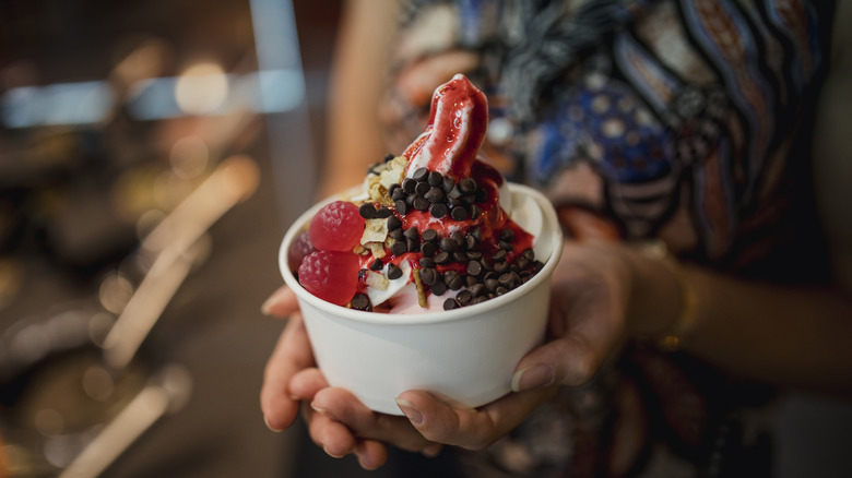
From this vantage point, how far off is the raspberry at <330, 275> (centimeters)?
That's 34 cm.
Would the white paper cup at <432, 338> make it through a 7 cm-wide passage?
No
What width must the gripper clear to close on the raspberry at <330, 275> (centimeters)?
2 cm
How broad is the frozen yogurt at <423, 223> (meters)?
Approximately 0.09 m.
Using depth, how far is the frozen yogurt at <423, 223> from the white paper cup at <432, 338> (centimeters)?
They're about 5 cm apart.
